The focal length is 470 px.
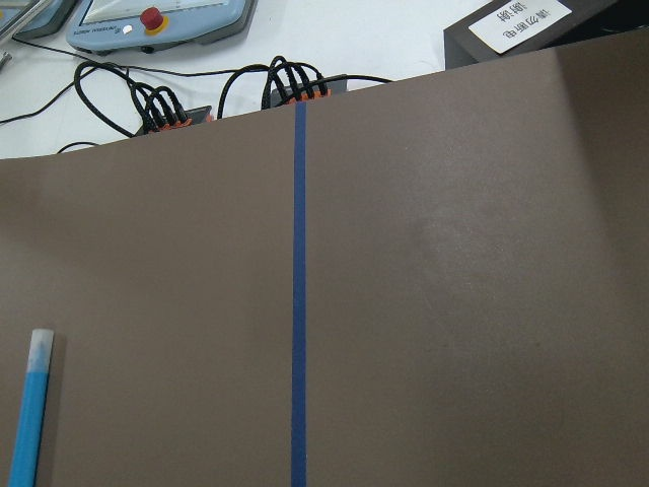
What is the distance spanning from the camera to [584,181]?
0.328 meters

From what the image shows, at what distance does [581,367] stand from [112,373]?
0.331 metres

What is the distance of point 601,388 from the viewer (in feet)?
0.897

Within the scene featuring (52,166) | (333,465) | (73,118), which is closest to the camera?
(333,465)

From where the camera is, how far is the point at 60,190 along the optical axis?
461 millimetres

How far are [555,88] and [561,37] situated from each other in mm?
99

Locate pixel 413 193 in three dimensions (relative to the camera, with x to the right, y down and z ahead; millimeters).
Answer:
(68, -37, 359)

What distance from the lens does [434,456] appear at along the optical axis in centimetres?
28.2

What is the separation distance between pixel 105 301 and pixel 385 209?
24.4 centimetres

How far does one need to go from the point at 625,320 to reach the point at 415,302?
0.127 meters

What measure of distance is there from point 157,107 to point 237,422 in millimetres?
408

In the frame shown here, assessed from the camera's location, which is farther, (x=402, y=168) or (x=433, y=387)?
(x=402, y=168)

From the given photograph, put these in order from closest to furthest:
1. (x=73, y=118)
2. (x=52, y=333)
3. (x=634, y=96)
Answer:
(x=634, y=96), (x=52, y=333), (x=73, y=118)

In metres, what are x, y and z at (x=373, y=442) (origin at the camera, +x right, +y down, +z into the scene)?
(0.031, 0.126, 0.293)

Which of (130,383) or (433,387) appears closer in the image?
(433,387)

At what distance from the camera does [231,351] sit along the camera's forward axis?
344 mm

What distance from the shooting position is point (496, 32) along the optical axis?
1.460 ft

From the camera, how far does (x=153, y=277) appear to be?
0.390 meters

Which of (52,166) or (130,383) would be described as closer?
(130,383)

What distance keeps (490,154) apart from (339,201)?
0.121 metres

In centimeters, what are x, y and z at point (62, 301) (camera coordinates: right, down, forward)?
(-22.7, 5.2, 40.4)

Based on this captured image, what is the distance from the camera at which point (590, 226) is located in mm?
314

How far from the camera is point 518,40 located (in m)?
0.434
